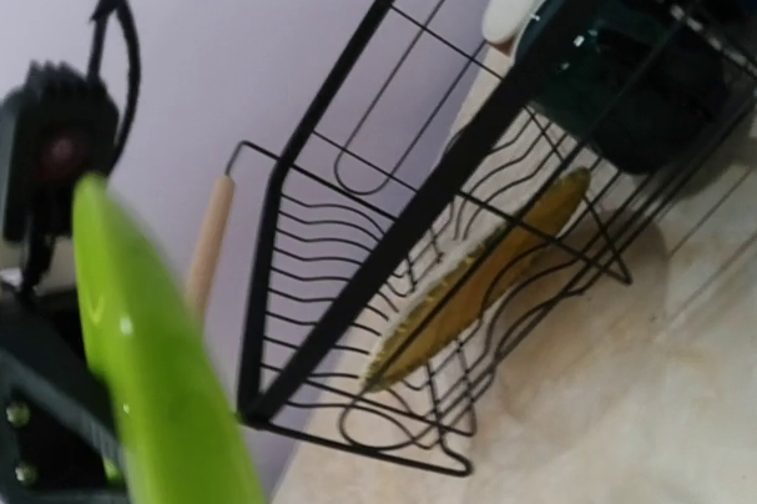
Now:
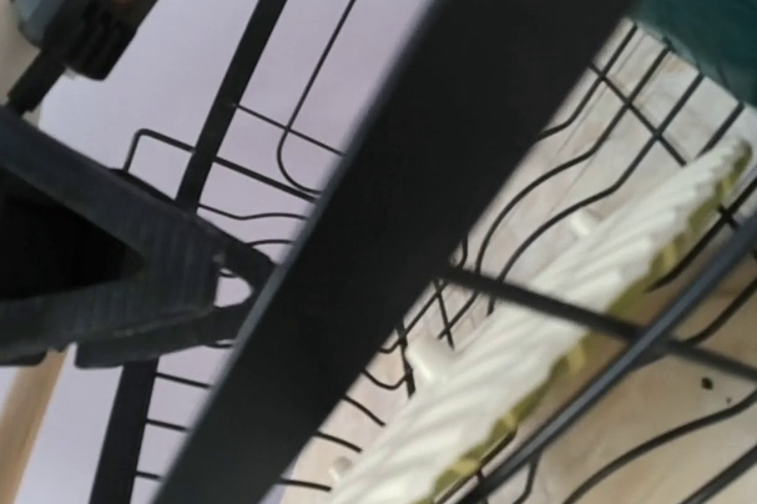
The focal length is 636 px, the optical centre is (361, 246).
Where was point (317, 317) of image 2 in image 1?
moved
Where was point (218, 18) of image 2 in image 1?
[302, 66]
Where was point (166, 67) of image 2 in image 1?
[262, 98]
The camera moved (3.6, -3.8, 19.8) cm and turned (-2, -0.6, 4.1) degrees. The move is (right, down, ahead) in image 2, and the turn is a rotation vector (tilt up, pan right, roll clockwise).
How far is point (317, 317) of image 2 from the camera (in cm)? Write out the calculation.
In image 1: it moved, so can't triangulate
Estimated depth: about 6.3 cm
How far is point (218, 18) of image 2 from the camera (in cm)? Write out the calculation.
In image 1: (302, 66)
Lens distortion: too large to triangulate
Estimated depth: about 45.8 cm
